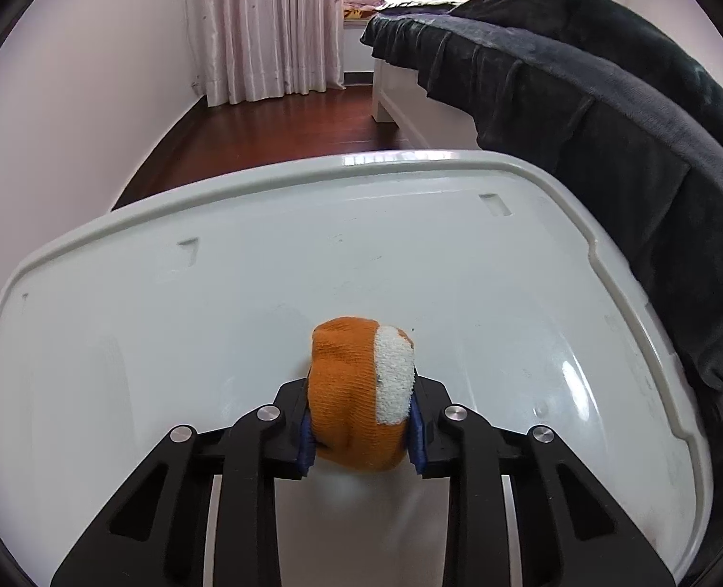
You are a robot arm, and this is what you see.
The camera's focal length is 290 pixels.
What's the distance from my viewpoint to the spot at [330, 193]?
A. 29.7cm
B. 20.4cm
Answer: B
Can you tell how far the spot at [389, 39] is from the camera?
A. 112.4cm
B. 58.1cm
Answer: B
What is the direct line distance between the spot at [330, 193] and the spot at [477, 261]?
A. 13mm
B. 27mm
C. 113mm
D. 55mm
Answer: C
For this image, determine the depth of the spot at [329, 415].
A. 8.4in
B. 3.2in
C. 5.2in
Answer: B
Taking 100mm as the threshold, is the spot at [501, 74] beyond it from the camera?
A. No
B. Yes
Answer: B
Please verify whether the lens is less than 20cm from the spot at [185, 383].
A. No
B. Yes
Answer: B
